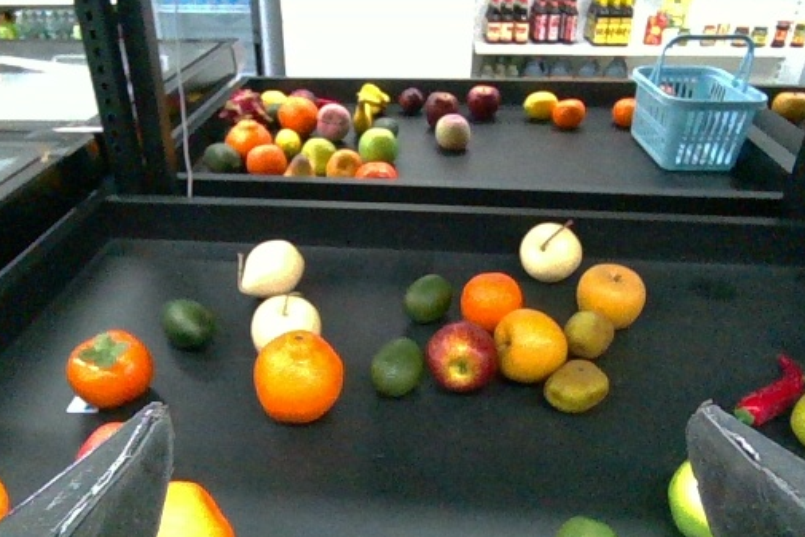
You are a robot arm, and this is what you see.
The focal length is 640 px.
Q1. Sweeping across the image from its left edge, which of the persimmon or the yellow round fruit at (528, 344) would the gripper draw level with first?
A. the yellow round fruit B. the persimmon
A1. B

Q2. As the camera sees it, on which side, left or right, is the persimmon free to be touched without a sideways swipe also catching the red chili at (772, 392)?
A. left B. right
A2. A

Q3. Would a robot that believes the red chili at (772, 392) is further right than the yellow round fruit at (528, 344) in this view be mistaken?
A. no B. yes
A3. A

